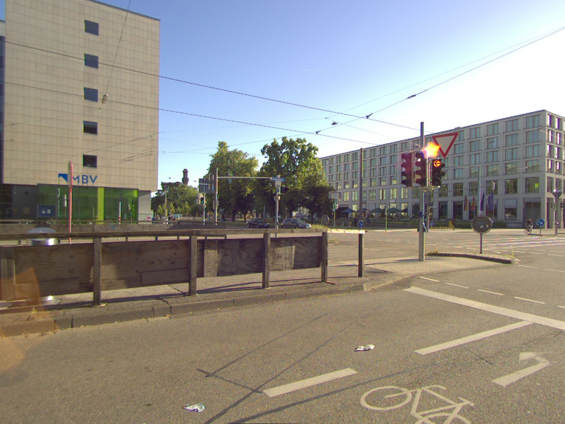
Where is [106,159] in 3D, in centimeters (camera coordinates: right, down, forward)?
(-1849, -532, 3564)

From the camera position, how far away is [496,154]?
262 ft

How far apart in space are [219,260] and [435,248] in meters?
13.1

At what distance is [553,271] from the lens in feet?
32.4

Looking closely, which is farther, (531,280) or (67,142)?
(67,142)

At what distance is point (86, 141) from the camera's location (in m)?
34.5

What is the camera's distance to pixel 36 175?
32.2 metres

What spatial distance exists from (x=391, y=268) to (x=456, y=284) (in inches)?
74.5

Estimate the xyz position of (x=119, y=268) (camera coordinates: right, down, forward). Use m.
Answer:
(-2.46, 0.82, 5.09)

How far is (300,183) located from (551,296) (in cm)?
5576

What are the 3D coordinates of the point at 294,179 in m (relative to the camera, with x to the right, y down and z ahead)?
(2.21, -6.20, 68.87)

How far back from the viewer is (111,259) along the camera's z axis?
5.06m

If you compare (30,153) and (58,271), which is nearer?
(58,271)

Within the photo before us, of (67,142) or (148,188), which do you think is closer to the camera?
(67,142)

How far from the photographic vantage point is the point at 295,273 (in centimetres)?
810

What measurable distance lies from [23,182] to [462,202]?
80.3 meters

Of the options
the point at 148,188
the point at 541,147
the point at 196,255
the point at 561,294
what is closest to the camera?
the point at 196,255

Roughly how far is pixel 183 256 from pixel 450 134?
9.19 metres

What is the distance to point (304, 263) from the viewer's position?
7.09 metres

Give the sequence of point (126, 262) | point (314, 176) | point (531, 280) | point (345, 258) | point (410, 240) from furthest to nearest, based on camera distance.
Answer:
point (314, 176) > point (410, 240) > point (345, 258) > point (531, 280) > point (126, 262)

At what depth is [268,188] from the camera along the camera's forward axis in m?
69.2

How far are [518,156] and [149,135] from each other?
2943 inches

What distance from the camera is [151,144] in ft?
125
